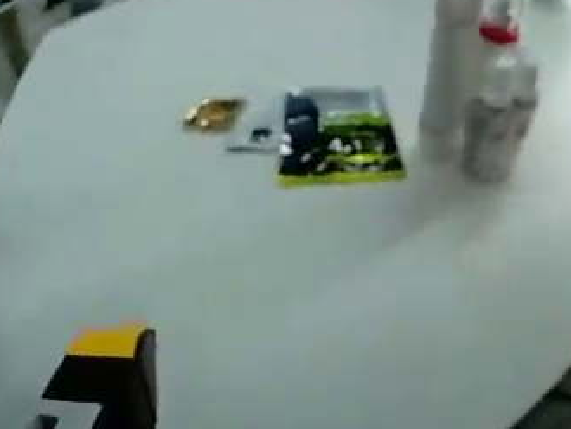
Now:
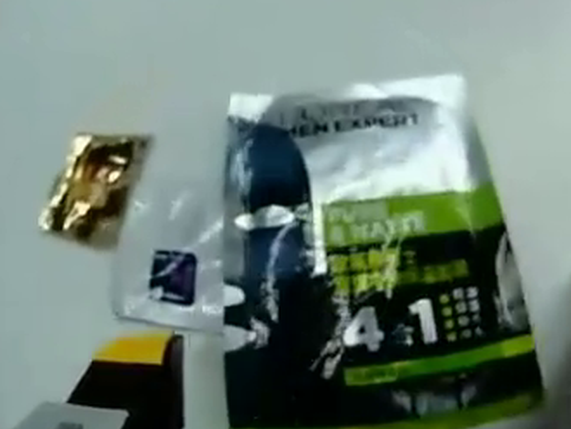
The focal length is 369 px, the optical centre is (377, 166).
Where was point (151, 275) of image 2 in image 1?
[251, 136]
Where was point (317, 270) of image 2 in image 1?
[320, 131]
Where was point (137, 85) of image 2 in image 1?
[234, 83]
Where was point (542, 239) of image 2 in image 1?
[410, 129]
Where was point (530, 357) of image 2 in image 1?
[402, 160]
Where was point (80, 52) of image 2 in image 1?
[189, 69]
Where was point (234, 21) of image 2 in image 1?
[282, 63]
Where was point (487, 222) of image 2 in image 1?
[386, 122]
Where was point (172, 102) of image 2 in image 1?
[255, 89]
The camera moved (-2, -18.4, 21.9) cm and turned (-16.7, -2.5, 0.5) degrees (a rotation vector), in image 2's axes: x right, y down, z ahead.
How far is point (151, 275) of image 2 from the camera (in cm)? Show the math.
Match in image 1: (251, 136)
Lens distortion: too large to triangulate
Depth ≈ 13.5 cm
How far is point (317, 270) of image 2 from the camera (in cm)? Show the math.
Match in image 1: (320, 131)
Lens distortion: small
With the camera's turn undone = (320, 131) rotated by (16.7, 2.5, -0.5) degrees = (332, 17)
Parallax in y = 17 - 270 = -253 px
Pixels from centre = 17 - 166 = -149 px
Depth = (focal length * move down - pixels from centre * move ahead) / parallax = (369 * (-18.4) - (-149) * 21.9) / (-253) = (-6789.6 - (-3263.1)) / (-253) = -3526.5 / (-253) = 13.9 cm
